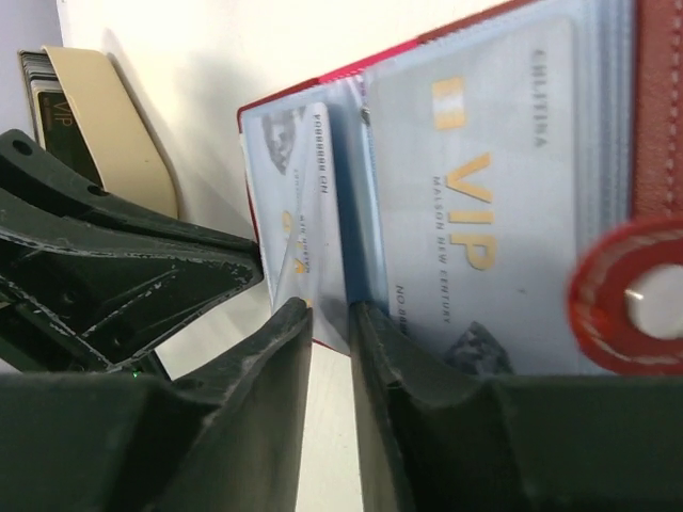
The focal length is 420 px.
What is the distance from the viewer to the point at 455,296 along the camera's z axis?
0.341 feet

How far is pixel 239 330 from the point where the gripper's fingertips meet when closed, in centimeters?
11.5

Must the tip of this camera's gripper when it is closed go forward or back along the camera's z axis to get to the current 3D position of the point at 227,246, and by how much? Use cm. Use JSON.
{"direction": "forward", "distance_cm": 4.3}

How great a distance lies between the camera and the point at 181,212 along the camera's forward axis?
277 mm

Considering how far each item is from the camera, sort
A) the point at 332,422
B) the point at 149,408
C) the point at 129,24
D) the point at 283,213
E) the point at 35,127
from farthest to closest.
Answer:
the point at 35,127, the point at 129,24, the point at 332,422, the point at 283,213, the point at 149,408

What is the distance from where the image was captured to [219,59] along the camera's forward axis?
7.52 inches

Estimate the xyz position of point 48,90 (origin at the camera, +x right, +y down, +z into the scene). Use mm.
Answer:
(-194, -110, 279)

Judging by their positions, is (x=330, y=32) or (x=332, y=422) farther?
(x=332, y=422)

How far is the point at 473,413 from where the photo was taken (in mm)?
39

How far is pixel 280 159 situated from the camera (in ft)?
0.484

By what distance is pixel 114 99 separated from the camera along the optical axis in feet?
0.951

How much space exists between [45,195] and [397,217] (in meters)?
0.154

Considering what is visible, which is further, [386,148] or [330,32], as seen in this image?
[330,32]

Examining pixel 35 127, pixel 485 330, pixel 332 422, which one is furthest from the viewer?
pixel 35 127

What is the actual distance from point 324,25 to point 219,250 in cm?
10.2

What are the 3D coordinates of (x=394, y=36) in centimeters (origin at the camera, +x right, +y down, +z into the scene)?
(1.5, -6.1, 11.8)

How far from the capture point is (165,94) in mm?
247

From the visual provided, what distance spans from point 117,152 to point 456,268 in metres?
0.244

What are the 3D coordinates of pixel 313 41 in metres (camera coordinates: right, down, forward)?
(-0.009, -0.073, 0.142)

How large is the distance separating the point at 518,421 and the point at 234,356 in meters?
0.068

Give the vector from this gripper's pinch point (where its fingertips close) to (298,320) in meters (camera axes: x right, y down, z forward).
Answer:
(-0.009, 0.000, -0.030)

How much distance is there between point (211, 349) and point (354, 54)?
225 millimetres

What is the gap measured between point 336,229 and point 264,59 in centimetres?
8.3

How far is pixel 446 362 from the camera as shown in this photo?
11.1cm

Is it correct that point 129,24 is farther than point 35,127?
No

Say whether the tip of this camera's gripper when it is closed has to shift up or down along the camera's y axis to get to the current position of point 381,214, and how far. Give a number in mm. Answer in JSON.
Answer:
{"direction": "up", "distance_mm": 30}

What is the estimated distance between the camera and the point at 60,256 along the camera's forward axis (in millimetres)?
157
